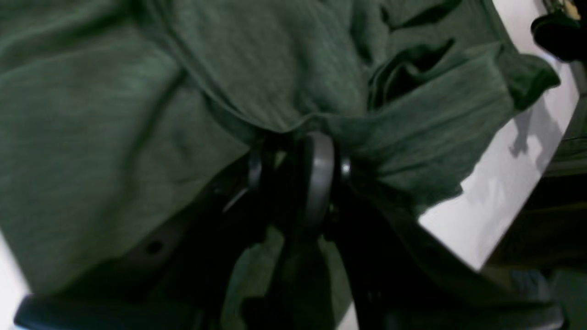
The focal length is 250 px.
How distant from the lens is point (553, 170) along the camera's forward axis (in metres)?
0.664

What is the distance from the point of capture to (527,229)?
2.190 ft

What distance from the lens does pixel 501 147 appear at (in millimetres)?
255

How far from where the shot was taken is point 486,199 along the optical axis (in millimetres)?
231

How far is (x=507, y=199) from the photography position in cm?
24.9

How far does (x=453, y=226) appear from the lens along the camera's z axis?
0.661 feet
